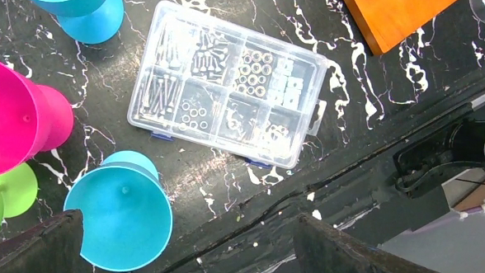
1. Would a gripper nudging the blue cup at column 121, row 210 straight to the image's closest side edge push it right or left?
Left
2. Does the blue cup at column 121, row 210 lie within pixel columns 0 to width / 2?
Yes
